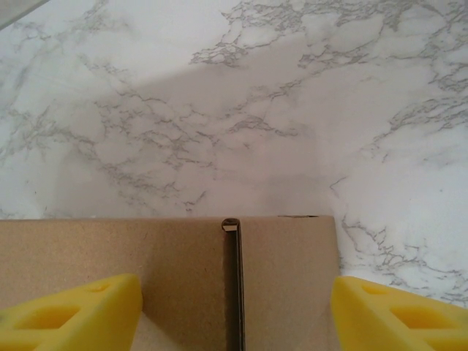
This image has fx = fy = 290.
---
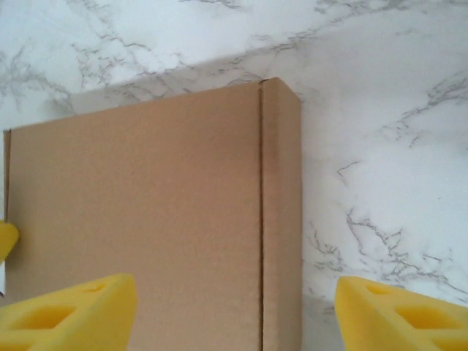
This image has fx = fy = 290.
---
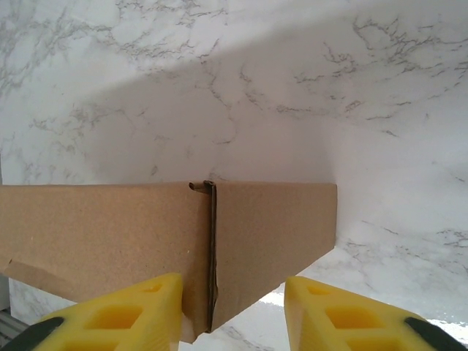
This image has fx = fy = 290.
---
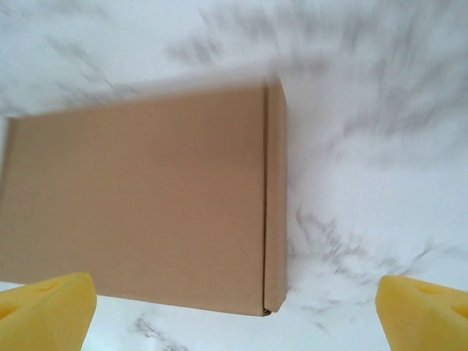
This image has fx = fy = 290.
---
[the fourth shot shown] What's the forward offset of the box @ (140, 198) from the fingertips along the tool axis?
130 mm
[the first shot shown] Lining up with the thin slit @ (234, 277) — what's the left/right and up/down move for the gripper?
0 mm to the left; 8 mm up
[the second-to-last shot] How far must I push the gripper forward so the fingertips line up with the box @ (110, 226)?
32 mm
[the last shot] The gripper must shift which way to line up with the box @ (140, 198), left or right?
Left
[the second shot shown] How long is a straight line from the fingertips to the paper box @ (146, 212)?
111 mm
